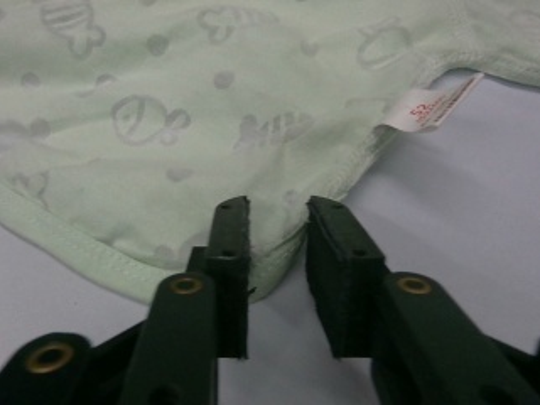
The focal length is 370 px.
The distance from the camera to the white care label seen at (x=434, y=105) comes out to 10.0 cm.
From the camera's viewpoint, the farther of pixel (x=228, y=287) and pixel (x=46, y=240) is pixel (x=46, y=240).
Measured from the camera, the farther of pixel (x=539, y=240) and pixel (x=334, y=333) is pixel (x=539, y=240).
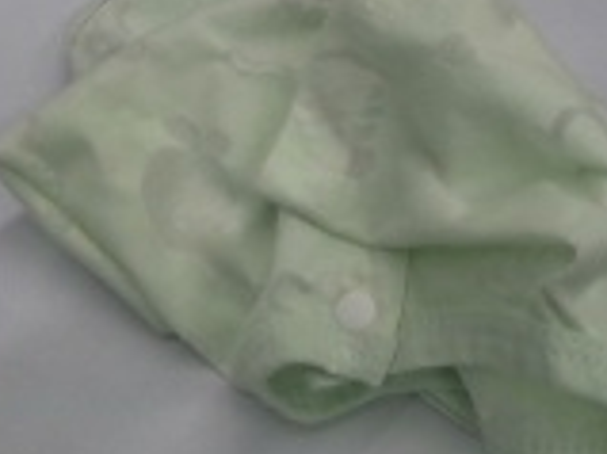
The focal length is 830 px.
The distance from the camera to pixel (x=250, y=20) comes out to 21.4 cm.
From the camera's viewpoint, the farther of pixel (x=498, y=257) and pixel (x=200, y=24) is pixel (x=200, y=24).
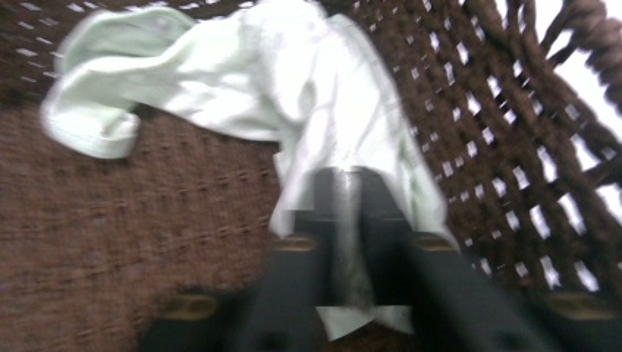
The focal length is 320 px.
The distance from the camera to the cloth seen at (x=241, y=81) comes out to 15.7 cm.
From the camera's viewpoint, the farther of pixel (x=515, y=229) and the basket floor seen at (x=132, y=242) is the basket floor seen at (x=132, y=242).
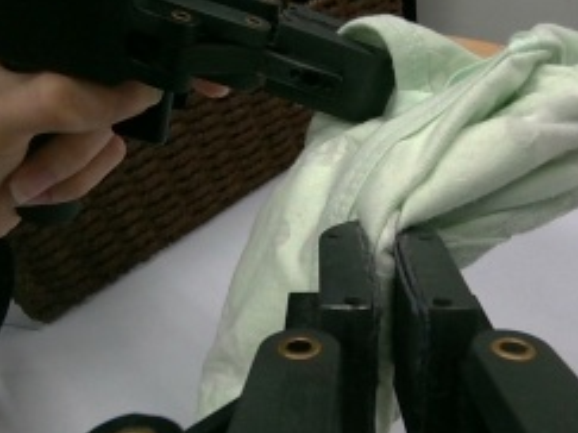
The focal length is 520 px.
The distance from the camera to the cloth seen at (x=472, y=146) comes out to 9.5 cm.
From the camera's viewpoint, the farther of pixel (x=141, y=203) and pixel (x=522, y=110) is pixel (x=141, y=203).
